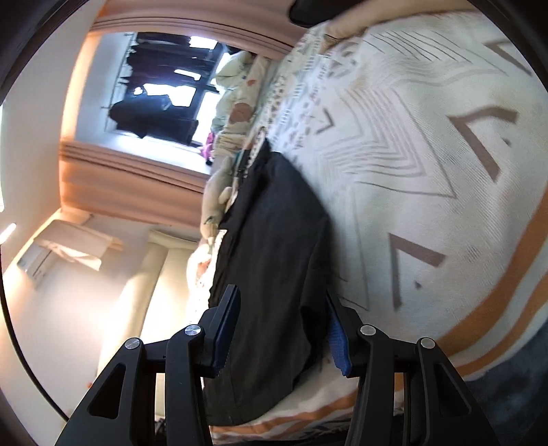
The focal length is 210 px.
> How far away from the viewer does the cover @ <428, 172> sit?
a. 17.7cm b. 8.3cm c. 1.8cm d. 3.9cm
b.
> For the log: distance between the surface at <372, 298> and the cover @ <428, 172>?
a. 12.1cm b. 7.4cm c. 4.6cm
b.
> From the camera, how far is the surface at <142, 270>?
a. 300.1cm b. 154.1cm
b.
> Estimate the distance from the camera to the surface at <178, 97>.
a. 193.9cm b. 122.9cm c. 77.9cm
a.
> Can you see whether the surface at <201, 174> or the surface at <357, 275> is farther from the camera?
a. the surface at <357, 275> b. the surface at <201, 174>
b.
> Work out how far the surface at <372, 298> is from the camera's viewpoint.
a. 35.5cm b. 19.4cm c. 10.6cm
c.
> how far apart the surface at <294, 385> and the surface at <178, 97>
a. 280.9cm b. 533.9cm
a.
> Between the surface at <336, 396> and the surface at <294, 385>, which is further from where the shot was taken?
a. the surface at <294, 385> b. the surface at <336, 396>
a.
